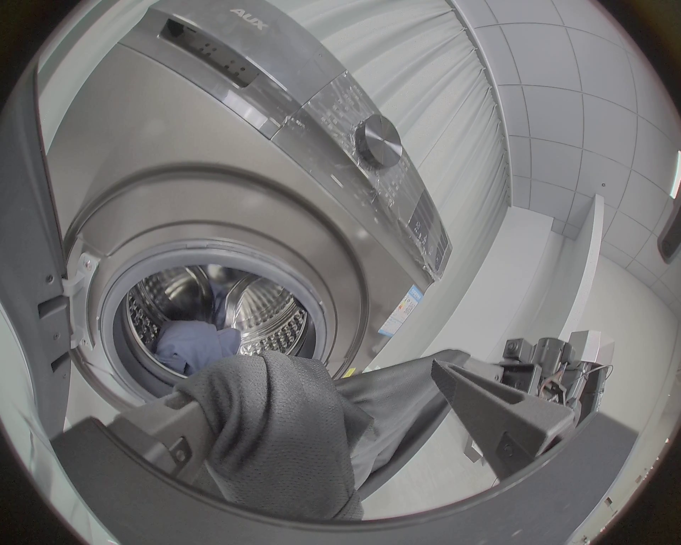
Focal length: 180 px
Input: Figure out whether pixel x=346, y=153 or pixel x=488, y=177 is nearer the camera.
(1) pixel x=488, y=177
(2) pixel x=346, y=153
Output: 2
Input: From the camera, how far is pixel x=459, y=316?
(1) 4221 mm
(2) 2031 mm
Output: 2
Input: Where along the depth axis is pixel x=325, y=355, counting from the camera?
(1) 909 mm
(2) 298 mm
(3) 627 mm
(4) 432 mm
Output: 2
